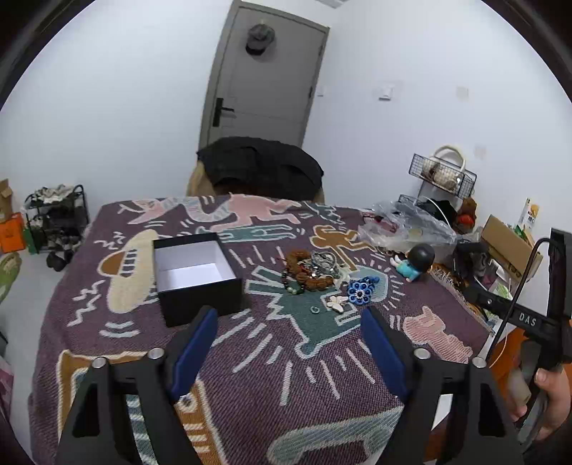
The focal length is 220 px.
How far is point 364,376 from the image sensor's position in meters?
0.227

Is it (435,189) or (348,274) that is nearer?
(348,274)

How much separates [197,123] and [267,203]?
4.217ft

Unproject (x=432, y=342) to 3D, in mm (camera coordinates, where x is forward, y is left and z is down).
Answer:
(281, -239, 155)

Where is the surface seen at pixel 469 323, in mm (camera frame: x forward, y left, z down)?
(333, -393, 161)

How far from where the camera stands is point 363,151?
118.7 centimetres

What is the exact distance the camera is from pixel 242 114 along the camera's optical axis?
4.777 feet

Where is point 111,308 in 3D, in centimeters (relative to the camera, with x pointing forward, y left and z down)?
(22.0, 24.0, 8.1)

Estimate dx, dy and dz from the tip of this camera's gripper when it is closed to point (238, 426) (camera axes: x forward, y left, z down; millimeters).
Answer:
(23, 46, 133)

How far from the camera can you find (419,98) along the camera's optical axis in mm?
758

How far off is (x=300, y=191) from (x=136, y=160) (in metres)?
1.388

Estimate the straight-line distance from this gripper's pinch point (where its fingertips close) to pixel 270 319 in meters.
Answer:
0.165

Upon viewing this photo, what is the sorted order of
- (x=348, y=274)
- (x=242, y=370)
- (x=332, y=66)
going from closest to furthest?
(x=242, y=370) < (x=348, y=274) < (x=332, y=66)

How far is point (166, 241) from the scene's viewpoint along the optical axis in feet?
0.952

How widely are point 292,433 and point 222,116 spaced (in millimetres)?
1790

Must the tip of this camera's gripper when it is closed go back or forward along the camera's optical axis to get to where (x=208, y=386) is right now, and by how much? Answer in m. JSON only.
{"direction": "forward", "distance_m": 0.051}

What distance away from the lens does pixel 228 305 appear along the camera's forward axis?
266 millimetres

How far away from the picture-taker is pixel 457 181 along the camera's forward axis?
25.49 inches

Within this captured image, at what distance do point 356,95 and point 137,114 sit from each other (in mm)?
1550

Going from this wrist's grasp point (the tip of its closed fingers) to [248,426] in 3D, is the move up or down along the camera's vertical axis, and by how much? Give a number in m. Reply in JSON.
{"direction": "down", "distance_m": 0.134}

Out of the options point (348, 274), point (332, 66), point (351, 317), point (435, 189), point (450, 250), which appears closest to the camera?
point (351, 317)

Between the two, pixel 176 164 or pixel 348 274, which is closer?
pixel 348 274

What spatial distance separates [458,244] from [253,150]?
0.727 meters

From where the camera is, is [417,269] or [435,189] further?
[435,189]

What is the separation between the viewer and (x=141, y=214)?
17.11 inches

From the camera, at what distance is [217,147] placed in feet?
2.298

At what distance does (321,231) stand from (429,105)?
897 mm
